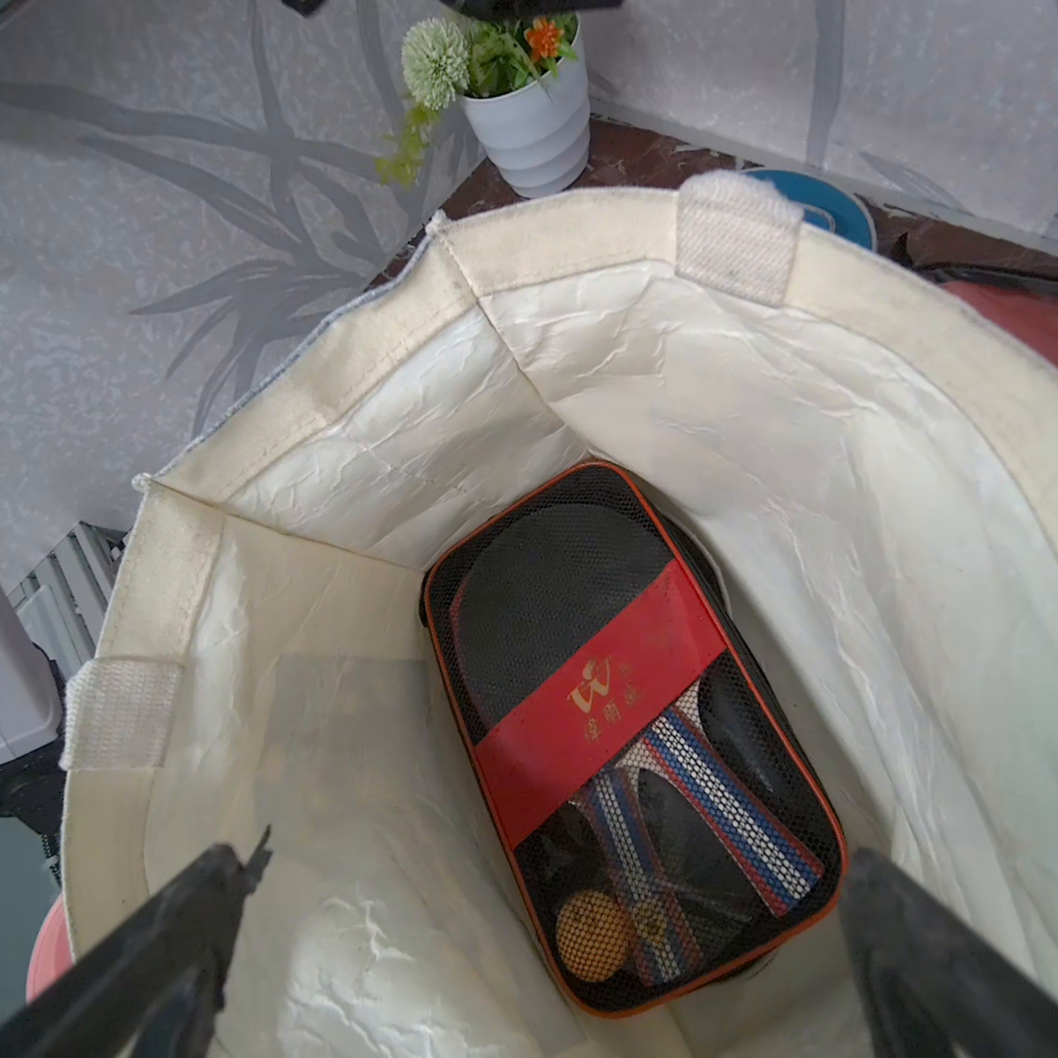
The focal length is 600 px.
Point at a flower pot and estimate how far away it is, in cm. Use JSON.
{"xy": [533, 122], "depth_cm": 54.9}
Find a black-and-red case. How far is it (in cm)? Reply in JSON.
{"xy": [669, 831], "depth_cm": 31.6}
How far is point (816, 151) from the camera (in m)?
0.547
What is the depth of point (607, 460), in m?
0.398
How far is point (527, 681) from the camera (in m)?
0.365
